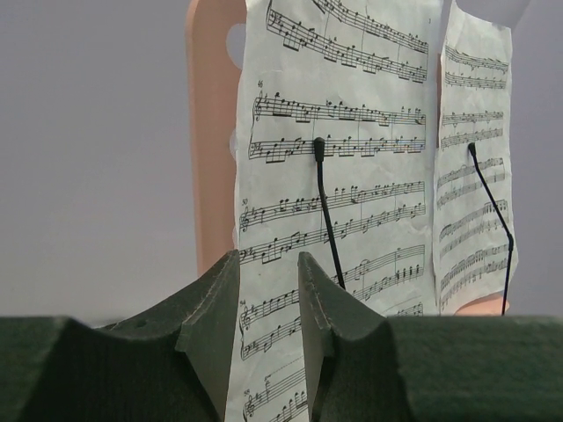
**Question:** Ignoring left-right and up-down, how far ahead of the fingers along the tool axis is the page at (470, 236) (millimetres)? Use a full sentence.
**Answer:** Counting only the direction the gripper points, the page at (470, 236) is ahead of the jaw tips by 152 millimetres.

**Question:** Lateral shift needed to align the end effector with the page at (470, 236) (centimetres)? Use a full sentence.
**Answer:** Lining my fingers up with the page at (470, 236) takes a sideways move of 22.0 centimetres right.

